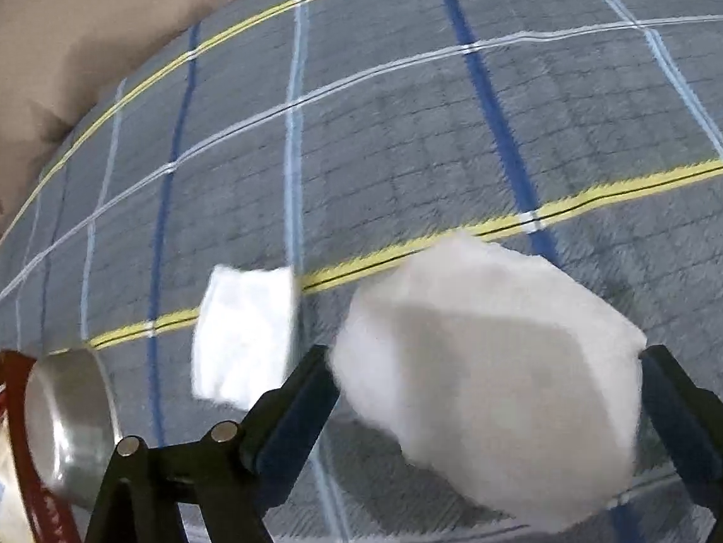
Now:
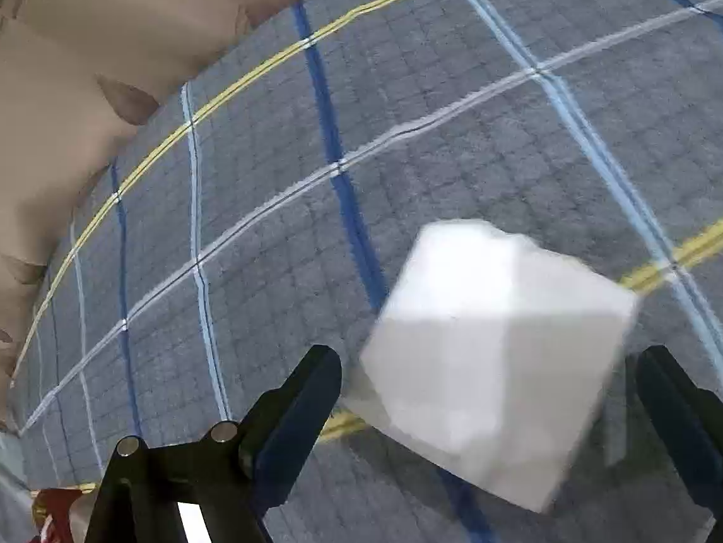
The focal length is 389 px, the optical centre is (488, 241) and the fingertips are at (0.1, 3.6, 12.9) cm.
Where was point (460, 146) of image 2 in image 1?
[578, 53]
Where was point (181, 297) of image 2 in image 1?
[262, 135]
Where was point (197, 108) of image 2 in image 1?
out of view
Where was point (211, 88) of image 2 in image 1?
out of view
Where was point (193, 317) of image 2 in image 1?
[274, 151]
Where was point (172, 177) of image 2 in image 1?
[271, 39]
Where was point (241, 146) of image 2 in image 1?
[360, 23]
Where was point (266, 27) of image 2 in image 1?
out of view
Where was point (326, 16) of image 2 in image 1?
out of view
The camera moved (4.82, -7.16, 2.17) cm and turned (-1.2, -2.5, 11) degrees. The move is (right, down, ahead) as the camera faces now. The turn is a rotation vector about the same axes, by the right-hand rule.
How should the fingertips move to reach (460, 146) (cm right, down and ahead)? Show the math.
Match in image 1: (578, 53)
Lens distortion: too large to triangulate
Estimated depth ≈ 16.3 cm
Right of the camera = (x − centre x) × depth / focal length = (460 − 488) × 16.3 / 389 = -1.2 cm
Down from the camera = (y − centre y) × depth / focal length = (146 − 241) × 16.3 / 389 = -4.0 cm
Offset = (right, down, depth) − fingertips = (-1.2, -4.0, 16.3) − (0.1, 3.6, 12.9) = (-1.3, -7.6, 3.4) cm
Between the fingers? no
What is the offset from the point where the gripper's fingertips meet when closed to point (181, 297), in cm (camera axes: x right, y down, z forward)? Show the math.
Match in image 1: (262, 135)
Lens distortion: too large to triangulate
Estimated depth ≈ 17.0 cm
Right of the camera ≈ -17.6 cm
Down from the camera ≈ 3.2 cm
Offset = (right, down, depth) − fingertips = (-17.6, 3.2, 17.0) − (0.1, 3.6, 12.9) = (-17.7, -0.4, 4.1) cm
Between the fingers? no
